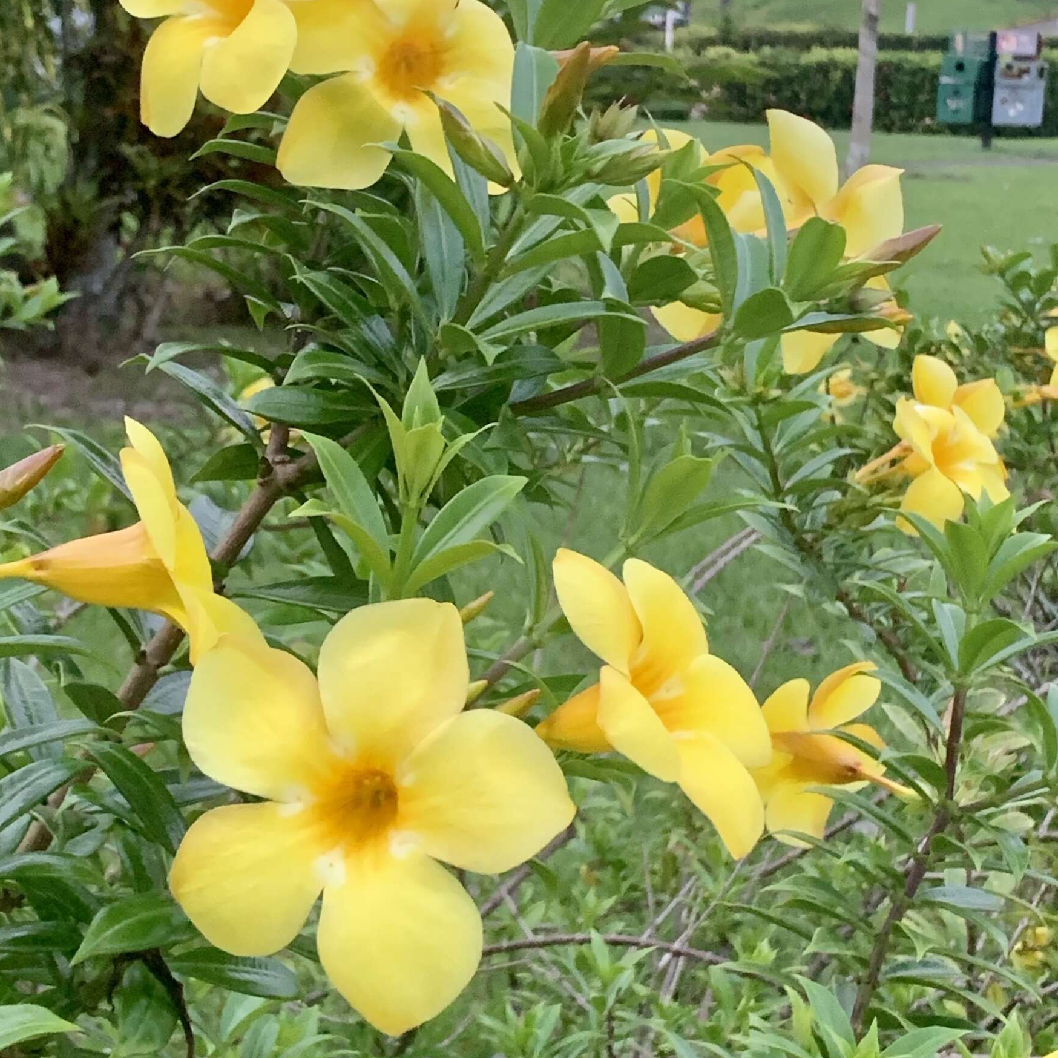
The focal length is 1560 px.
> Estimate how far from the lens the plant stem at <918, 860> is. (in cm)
54.3
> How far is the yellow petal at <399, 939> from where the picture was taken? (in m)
0.352
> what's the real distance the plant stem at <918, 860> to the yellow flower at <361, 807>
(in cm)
25.5
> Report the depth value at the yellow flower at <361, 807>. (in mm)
377
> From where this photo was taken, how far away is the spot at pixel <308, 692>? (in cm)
37.0
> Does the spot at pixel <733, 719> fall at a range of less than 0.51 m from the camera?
yes
